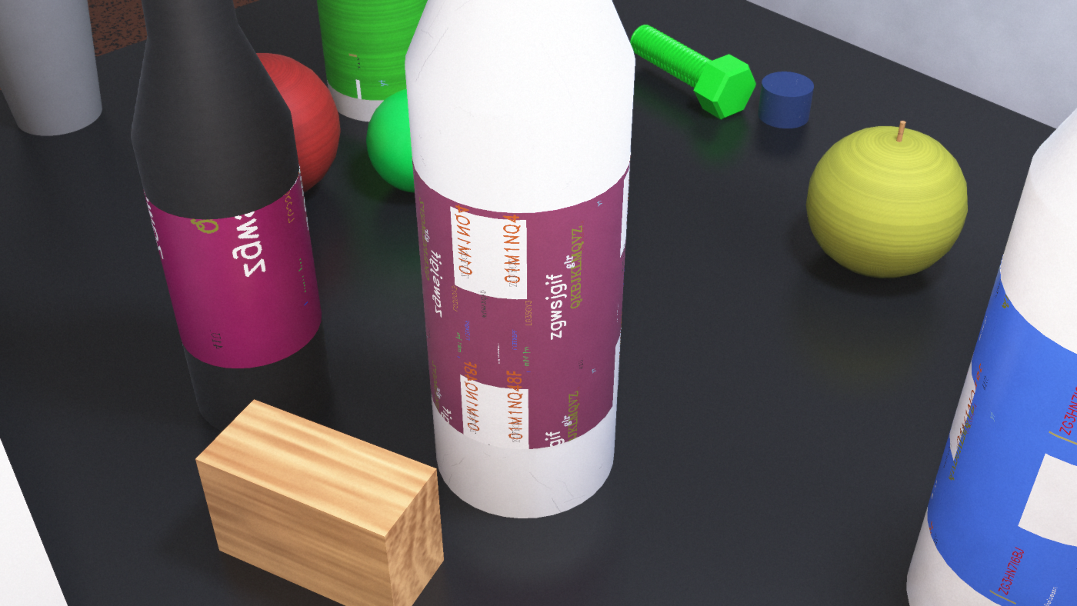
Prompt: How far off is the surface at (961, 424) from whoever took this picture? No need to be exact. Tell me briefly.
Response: It's about 0.40 m away.

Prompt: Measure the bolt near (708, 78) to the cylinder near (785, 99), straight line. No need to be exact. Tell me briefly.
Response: I'd say 0.05 m.

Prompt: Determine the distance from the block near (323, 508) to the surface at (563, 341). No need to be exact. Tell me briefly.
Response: Roughly 0.10 m.

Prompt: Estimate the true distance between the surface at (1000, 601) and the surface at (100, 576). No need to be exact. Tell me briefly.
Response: Around 0.33 m, point to point.

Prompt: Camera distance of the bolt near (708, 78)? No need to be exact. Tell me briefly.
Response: 0.72 m or so.

